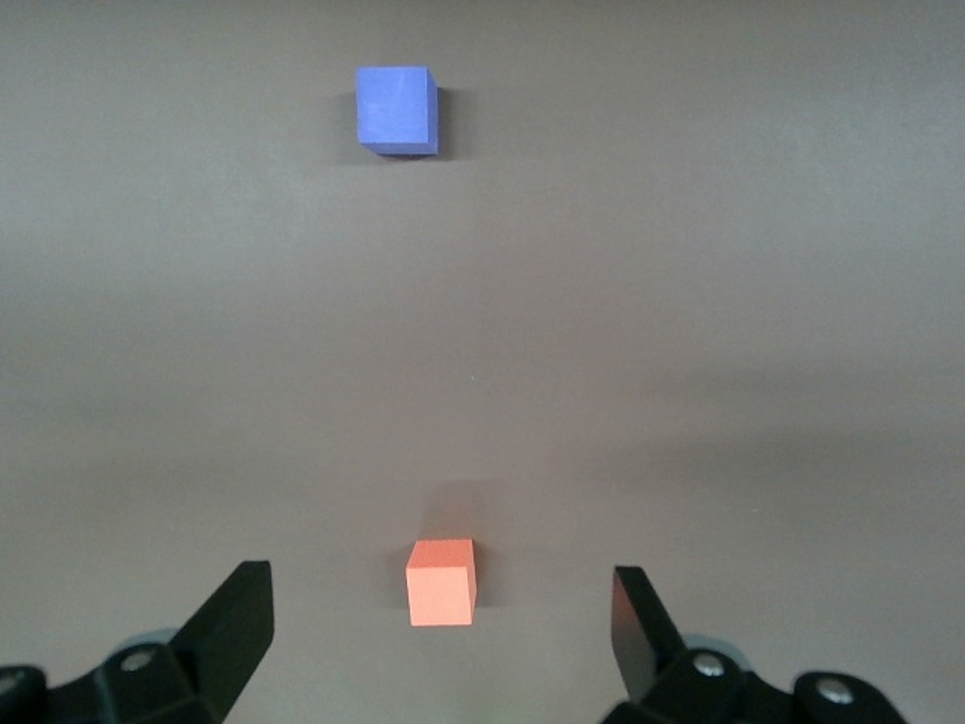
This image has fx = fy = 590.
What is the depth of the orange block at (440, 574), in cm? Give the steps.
Actual span: about 8.2 cm
Opposite edges: (439, 540), (443, 625)
Span in the image = sqrt((443 - 439)^2 + (625 - 540)^2) = 85 px
Depth = focal length * actual span / span in the image = 590 * 8.2 / 85 = 56.9 cm
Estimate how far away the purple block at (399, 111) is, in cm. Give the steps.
Actual span: about 7.3 cm
Opposite edges: (356, 111), (439, 111)
Span in the image = 439 - 356 = 83 px
Depth = focal length * actual span / span in the image = 590 * 7.3 / 83 = 51.9 cm
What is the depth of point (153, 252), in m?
0.576
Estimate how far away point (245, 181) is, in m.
0.558
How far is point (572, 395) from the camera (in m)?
0.584
